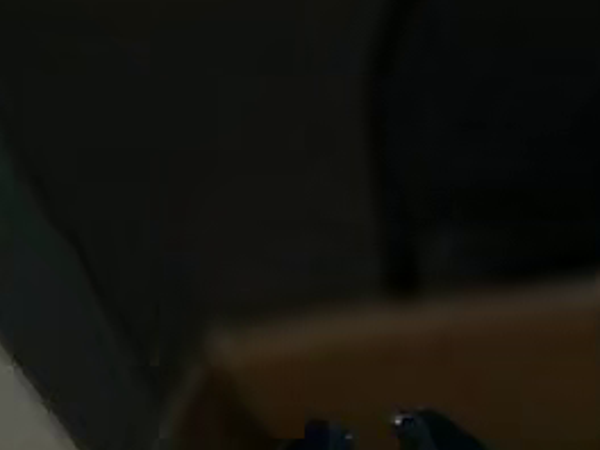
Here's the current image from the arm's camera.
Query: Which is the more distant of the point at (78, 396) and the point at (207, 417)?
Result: point at (78, 396)
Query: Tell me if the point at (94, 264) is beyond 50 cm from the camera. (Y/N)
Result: Y
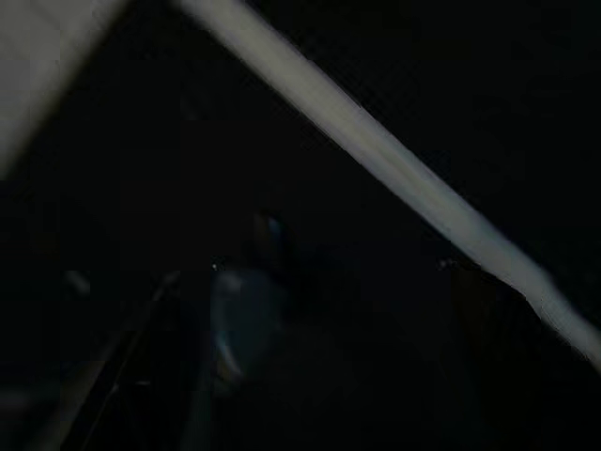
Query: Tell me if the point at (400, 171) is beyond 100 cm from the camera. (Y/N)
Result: N
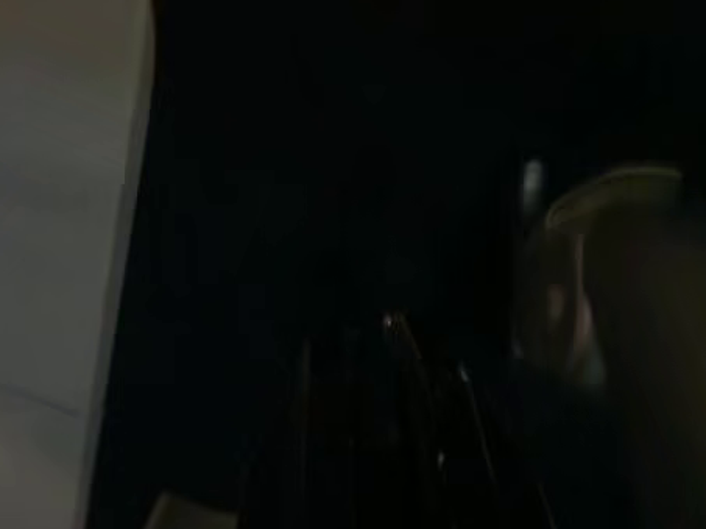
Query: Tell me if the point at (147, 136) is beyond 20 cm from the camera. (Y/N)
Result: Y
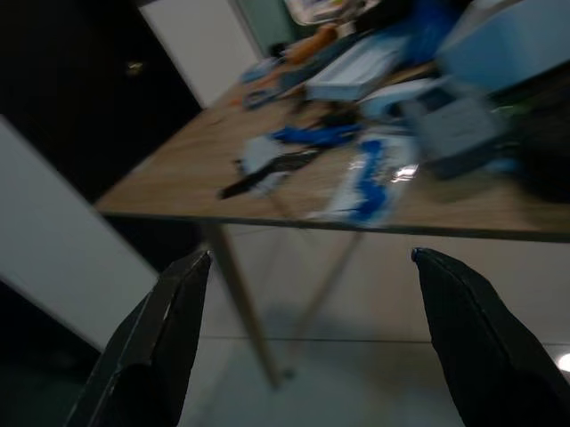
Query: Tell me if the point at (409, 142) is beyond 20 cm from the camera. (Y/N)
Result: Y
